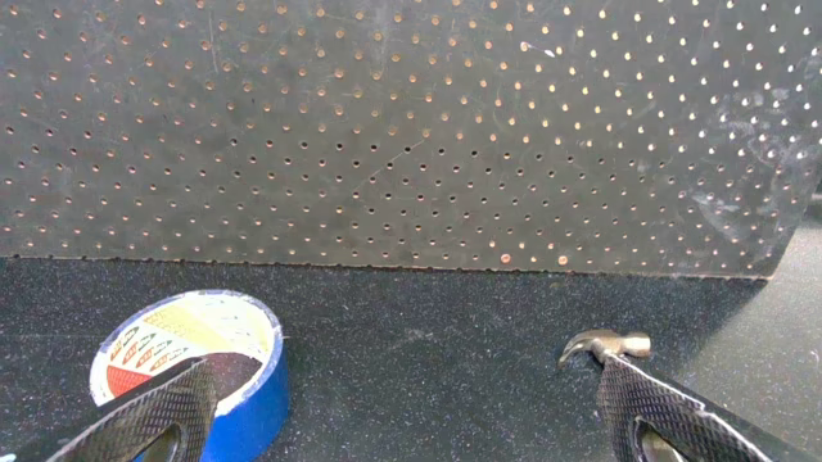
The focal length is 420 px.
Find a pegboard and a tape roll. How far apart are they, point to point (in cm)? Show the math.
Pegboard: at (455, 134), depth ≈ 30.7 cm
Tape roll: at (215, 325), depth ≈ 25.0 cm
Gap in the image plane ≈ 19.7 cm
Depth gap = 30.7 - 25.0 = 5.7 cm
Total distance = sqrt(gap in the image plane^2 + depth gap^2) = sqrt(19.7^2 + 5.7^2) = 20.5 cm
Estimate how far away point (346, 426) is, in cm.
23.0
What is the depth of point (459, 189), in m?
0.324
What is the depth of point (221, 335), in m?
0.255
